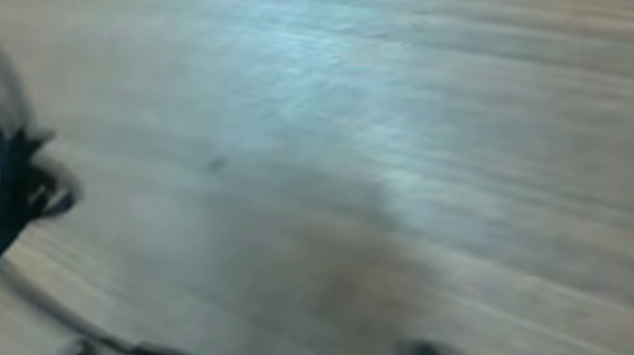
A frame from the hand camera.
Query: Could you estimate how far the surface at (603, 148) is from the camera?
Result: It's 9.5 inches away.
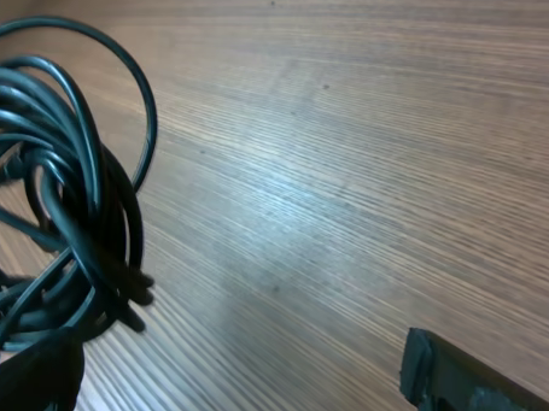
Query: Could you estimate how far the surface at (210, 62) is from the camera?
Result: It's 15.2 inches away.
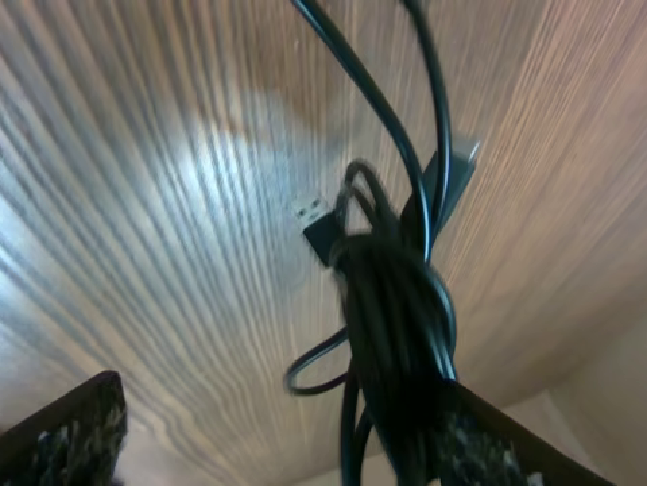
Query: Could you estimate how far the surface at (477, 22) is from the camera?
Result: It's 6.8 inches away.
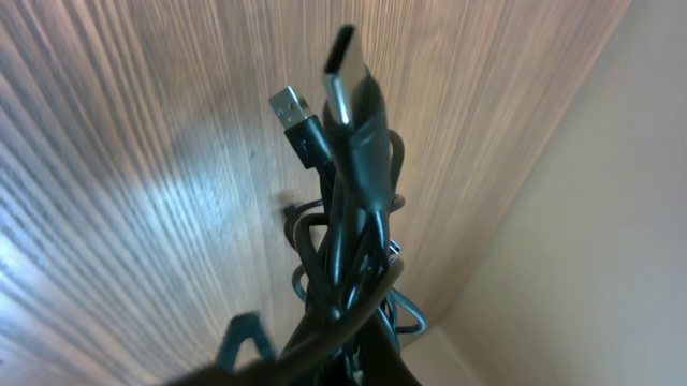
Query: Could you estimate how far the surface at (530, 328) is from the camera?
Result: It's 28.3 inches away.
